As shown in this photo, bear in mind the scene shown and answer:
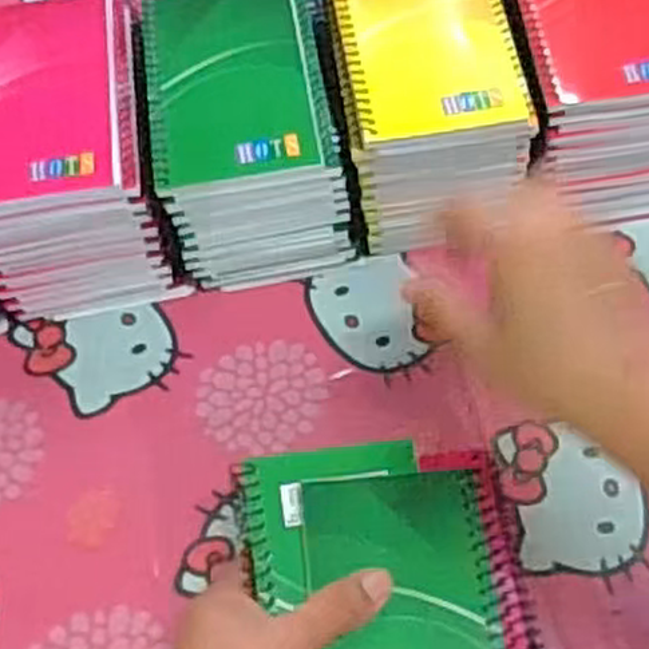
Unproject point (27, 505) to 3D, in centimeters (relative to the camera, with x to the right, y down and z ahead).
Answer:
(-14.7, 8.9, 50.9)

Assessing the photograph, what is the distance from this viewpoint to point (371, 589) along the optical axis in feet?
1.39

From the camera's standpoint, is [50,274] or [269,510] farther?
[50,274]

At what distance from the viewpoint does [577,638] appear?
1.510ft

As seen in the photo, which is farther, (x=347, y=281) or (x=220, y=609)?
(x=347, y=281)

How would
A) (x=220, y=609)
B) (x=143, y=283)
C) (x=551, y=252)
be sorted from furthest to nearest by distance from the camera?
(x=143, y=283), (x=220, y=609), (x=551, y=252)

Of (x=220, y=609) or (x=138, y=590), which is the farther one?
(x=138, y=590)

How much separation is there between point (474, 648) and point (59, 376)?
0.850ft

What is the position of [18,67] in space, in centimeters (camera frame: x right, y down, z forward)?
(-15.9, -13.4, 51.0)

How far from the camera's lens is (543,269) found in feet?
1.14

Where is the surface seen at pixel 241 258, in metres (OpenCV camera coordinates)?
(-0.045, -0.036, 0.535)

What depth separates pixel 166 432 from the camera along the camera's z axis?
521 mm

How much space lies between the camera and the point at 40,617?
481 mm

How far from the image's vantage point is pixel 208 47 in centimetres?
50.5

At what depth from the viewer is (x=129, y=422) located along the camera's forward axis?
0.53 meters

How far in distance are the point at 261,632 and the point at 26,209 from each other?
0.23m

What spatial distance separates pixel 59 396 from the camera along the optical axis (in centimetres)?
53.4

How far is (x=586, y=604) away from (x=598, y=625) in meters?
0.01

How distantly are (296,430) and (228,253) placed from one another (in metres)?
0.10

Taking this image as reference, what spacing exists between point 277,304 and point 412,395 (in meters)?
0.09

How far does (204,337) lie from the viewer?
1.785ft

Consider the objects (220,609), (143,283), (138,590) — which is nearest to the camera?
(220,609)

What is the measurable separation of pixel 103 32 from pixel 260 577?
0.29 m
